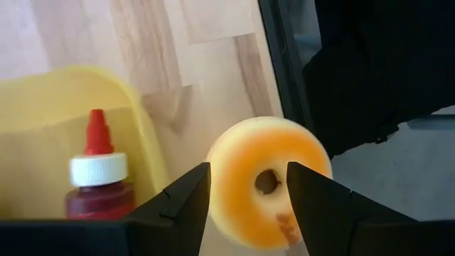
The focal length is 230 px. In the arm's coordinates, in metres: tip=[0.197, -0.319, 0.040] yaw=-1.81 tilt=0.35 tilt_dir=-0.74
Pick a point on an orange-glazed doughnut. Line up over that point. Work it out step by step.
Orange-glazed doughnut: pixel (266, 180)
Going straight down, the gripper lands at: (242, 163)
Error right in the picture ~ 0.017 m
Error up in the picture ~ -0.012 m
Picture right, in the arm's axes = (cos(yaw), sin(yaw)) = (cos(-1.81), sin(-1.81)) = (-0.237, -0.972)
Picture up, in the arm's axes = (-sin(yaw), cos(yaw)) = (0.972, -0.237)
Move = error right * picture right + error up * picture up = 0.017 * (-0.237, -0.972) + (-0.012) * (0.972, -0.237) = (-0.016, -0.014) m
New position = tip + move = (0.197, -0.319) + (-0.016, -0.014) = (0.181, -0.333) m
Distance to move = sqrt((-0.016)**2 + (-0.014)**2) = 0.021 m
Lined up before the move (within 0.02 m)? 0.021 >= 0.02, so no
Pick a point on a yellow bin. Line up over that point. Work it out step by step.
Yellow bin: pixel (153, 131)
Going straight down, the gripper lands at: (242, 163)
Error right in the picture ~ -0.051 m
Error up in the picture ~ 0.016 m
Picture right, in the arm's axes = (cos(yaw), sin(yaw)) = (cos(-1.81), sin(-1.81)) = (-0.237, -0.972)
Picture up, in the arm's axes = (-sin(yaw), cos(yaw)) = (0.972, -0.237)
Move = error right * picture right + error up * picture up = -0.051 * (-0.237, -0.972) + 0.016 * (0.972, -0.237) = (0.028, 0.046) m
New position = tip + move = (0.197, -0.319) + (0.028, 0.046) = (0.225, -0.273) m
Distance to move = sqrt(0.028**2 + 0.046**2) = 0.054 m
Lined up before the move (within 0.02 m)? 0.054 >= 0.02, so no
